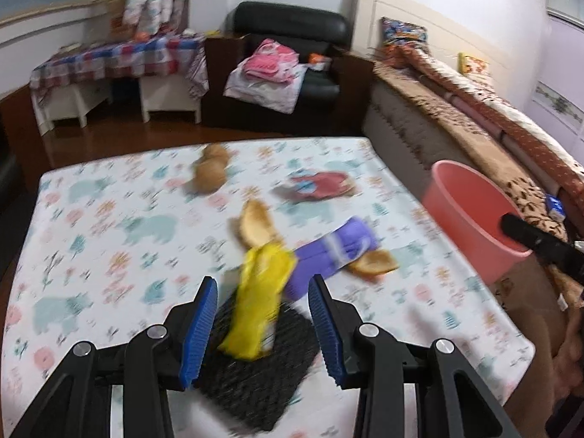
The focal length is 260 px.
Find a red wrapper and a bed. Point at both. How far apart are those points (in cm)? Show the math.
Red wrapper: pixel (322, 186), depth ≈ 30.5 cm
Bed: pixel (479, 120), depth ≈ 74.8 cm
Gap in the image plane ≈ 89.0 cm
Depth gap = 74.8 - 30.5 = 44.3 cm
Distance = √(gap in the image plane² + depth gap²) = √(89.0² + 44.3²) = 99.4 cm
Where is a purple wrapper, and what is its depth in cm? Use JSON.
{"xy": [331, 252], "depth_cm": 21.5}
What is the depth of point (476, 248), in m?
0.25
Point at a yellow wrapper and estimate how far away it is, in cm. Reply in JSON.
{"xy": [259, 303], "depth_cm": 16.6}
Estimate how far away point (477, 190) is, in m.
0.38
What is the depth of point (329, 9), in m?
1.47
